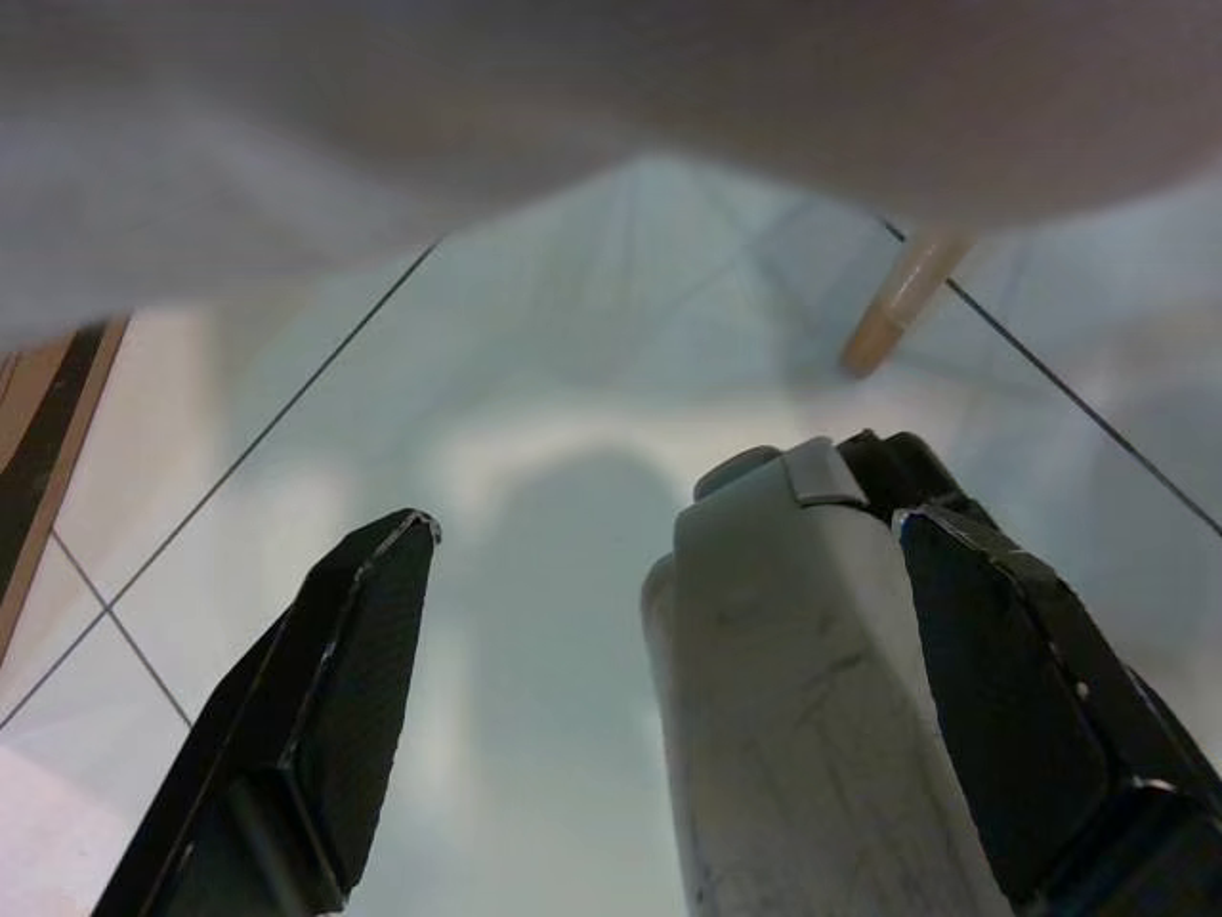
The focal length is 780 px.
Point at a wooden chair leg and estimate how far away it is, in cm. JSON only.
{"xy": [930, 253], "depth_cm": 38.0}
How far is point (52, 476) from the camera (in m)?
0.64
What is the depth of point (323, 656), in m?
0.08
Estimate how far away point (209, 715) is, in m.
0.07
